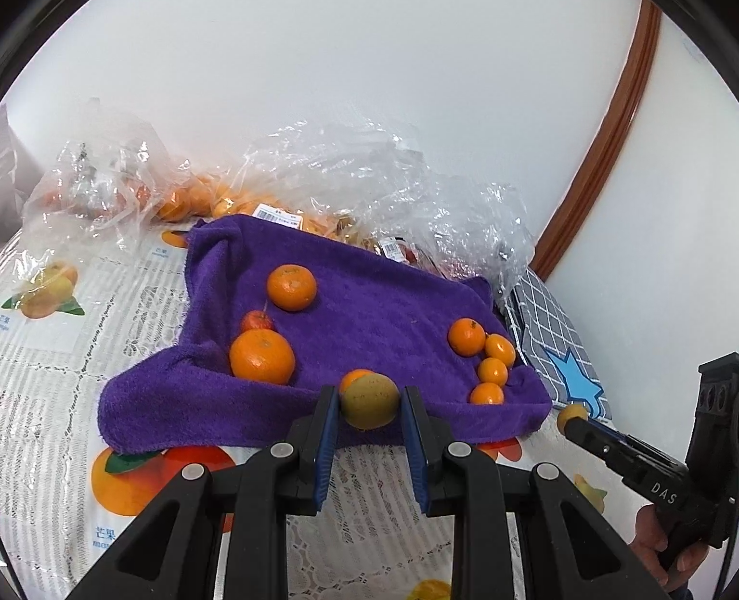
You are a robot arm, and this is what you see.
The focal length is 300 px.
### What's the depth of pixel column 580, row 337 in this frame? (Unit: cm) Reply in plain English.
Roughly 57.6 cm.

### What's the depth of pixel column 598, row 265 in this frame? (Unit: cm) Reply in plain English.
Roughly 55.7 cm.

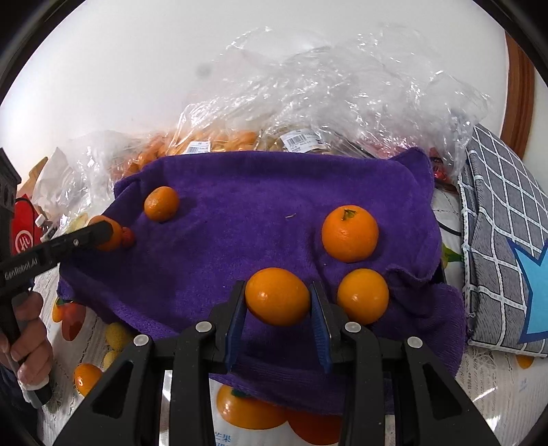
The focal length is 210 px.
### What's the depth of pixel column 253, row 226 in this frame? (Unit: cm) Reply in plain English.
Roughly 19.2 cm.

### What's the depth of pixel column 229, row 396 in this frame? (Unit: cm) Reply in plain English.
Roughly 9.7 cm.

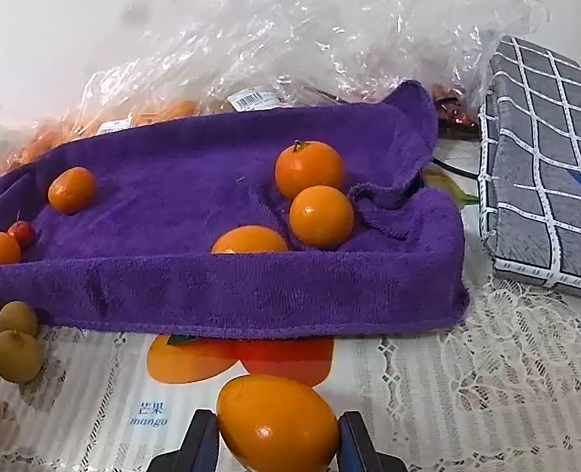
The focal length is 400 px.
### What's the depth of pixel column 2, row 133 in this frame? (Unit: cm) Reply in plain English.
Roughly 38.3 cm.

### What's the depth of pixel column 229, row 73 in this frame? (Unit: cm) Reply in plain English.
Roughly 40.1 cm.

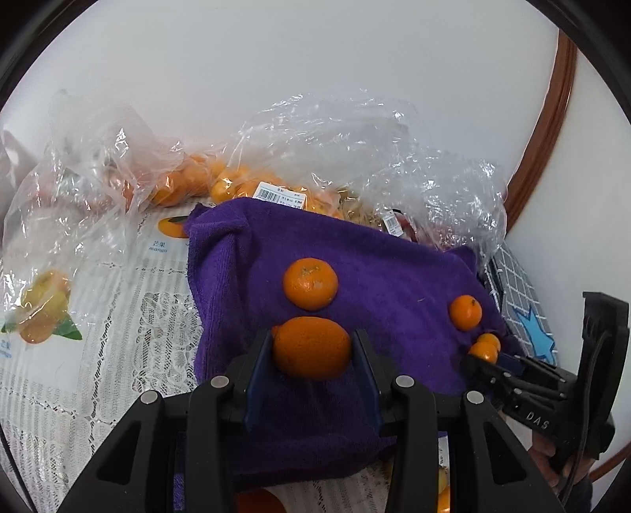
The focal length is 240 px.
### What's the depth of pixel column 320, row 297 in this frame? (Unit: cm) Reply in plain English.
Roughly 17.6 cm.

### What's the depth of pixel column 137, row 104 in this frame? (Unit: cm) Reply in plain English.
Roughly 20.6 cm.

